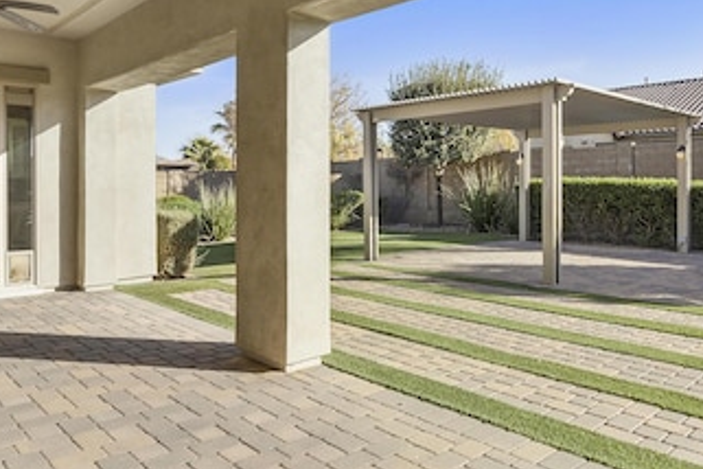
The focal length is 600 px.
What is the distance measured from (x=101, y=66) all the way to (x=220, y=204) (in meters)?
5.20

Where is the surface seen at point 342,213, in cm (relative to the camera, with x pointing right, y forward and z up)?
(-15, 1448, 55)

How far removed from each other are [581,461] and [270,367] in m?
2.23

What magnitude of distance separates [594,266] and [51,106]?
7.42 m

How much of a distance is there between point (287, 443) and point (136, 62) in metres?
4.28

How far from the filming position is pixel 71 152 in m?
7.47

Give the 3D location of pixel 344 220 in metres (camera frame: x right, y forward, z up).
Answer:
(-0.09, 14.59, 0.40)

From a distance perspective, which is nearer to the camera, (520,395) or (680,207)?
(520,395)

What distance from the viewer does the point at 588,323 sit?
5.25m

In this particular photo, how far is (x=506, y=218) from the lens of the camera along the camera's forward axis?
13169 millimetres

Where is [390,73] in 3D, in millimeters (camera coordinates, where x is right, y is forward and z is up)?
(1308, 18586, 5139)

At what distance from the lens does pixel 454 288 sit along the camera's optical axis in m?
7.12

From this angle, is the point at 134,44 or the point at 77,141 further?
the point at 77,141

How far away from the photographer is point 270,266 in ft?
14.0

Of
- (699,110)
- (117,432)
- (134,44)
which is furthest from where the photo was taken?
(699,110)

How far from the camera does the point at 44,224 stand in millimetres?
7369

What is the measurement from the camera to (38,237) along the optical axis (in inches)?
289

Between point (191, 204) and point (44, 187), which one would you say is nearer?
point (44, 187)

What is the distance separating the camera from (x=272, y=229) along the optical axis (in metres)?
4.20

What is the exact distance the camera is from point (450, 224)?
1555cm

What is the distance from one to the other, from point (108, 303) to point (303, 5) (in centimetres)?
420

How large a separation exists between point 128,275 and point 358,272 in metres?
2.92

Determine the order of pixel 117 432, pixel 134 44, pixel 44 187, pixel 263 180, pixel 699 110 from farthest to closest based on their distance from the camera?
pixel 699 110 > pixel 44 187 > pixel 134 44 > pixel 263 180 > pixel 117 432
